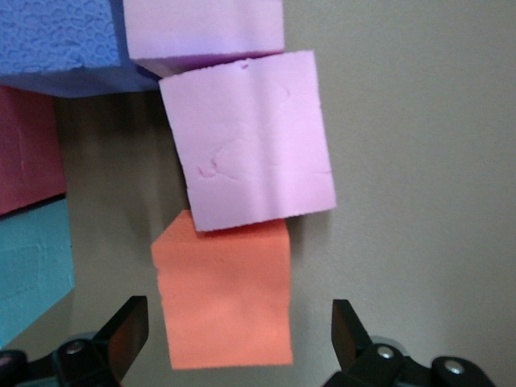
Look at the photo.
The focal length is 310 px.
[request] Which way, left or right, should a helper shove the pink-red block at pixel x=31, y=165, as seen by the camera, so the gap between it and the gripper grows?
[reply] Left.
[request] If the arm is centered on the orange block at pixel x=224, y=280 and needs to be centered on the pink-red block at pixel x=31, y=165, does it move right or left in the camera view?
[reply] Left.
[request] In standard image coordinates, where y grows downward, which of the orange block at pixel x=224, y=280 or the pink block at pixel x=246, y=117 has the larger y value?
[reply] The orange block.
